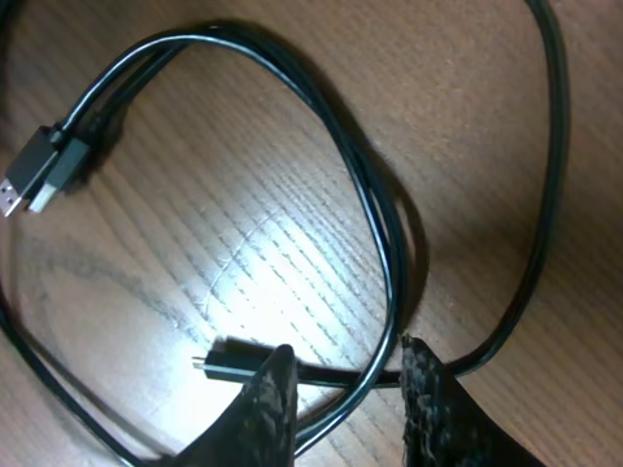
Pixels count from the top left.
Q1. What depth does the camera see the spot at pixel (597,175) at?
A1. Roughly 4.8 in.

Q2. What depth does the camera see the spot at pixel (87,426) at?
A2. Roughly 7.3 in.

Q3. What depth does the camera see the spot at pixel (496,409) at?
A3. Roughly 5.5 in.

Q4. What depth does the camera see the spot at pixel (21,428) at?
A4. Roughly 7.8 in.

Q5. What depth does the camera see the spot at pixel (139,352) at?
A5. Roughly 6.9 in.

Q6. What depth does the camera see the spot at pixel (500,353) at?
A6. Roughly 5.4 in.

